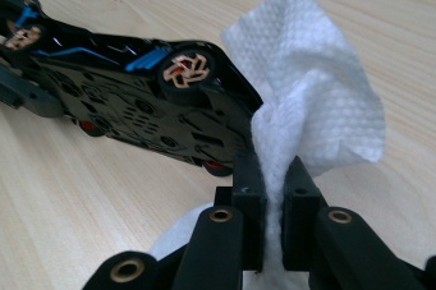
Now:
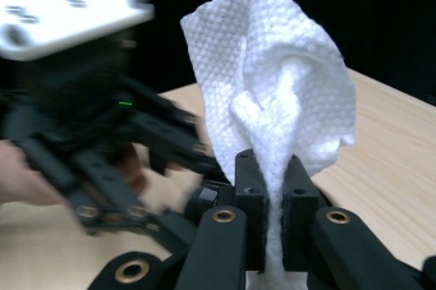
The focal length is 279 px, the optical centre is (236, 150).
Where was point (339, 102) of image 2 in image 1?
moved
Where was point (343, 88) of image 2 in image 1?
moved
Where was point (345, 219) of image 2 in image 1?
on the gripper
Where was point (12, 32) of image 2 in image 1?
out of view
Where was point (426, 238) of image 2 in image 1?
[363, 20]
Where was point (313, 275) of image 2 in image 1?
on the gripper
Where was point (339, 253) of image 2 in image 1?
on the gripper
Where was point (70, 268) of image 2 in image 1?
out of view
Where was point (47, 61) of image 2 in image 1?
out of view
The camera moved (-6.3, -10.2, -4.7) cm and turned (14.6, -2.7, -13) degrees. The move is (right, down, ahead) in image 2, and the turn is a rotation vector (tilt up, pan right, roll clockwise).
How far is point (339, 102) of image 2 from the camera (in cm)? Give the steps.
Same point in image 1: it moved, so can't triangulate
Depth by eye ≈ 10.9 cm
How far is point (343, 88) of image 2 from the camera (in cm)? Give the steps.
Same point in image 1: it moved, so can't triangulate
Depth by eye ≈ 10.4 cm
